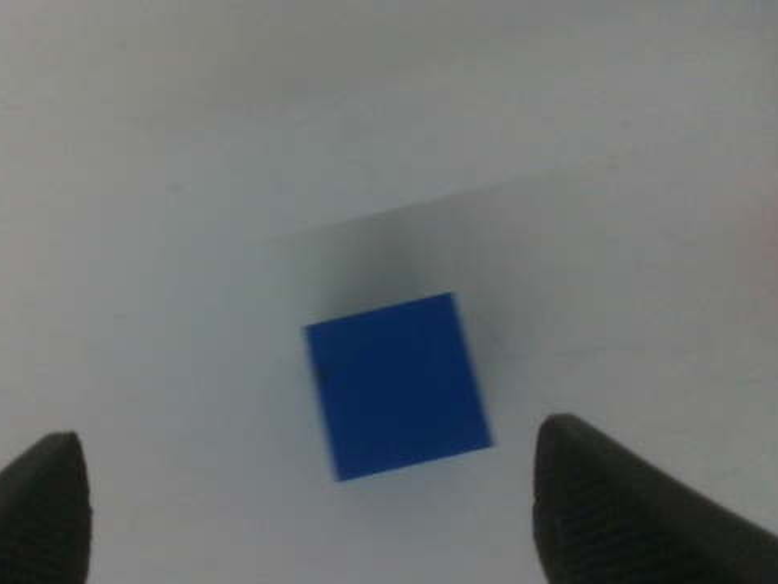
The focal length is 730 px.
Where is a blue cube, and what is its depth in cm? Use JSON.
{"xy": [404, 419], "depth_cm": 22.6}
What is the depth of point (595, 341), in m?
0.279
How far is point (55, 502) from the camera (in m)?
0.104
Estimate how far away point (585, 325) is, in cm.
28.1
